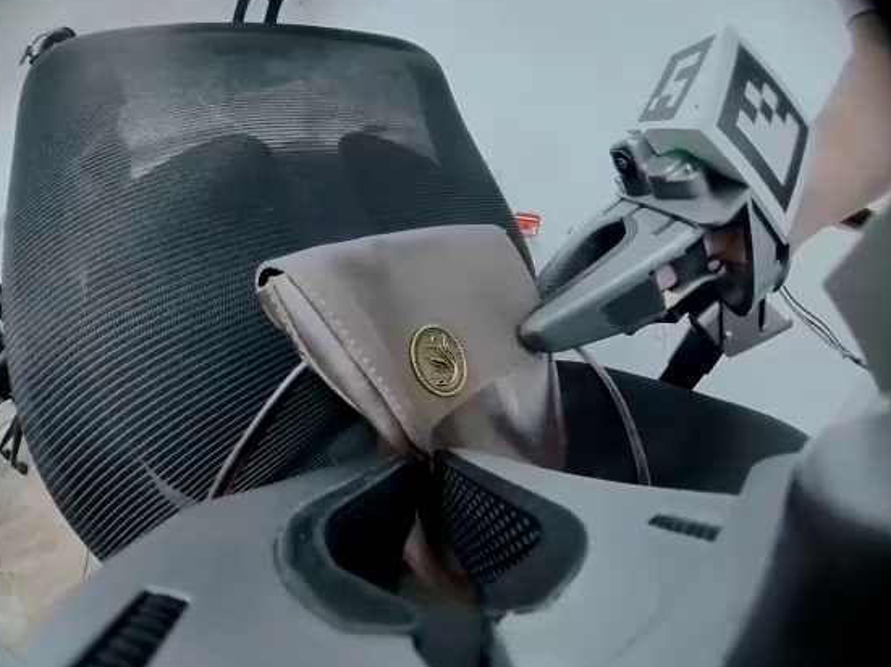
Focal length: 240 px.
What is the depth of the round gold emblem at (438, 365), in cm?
11.1
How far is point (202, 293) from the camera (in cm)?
10.2
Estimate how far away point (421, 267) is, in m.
0.116
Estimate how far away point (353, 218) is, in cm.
16.3
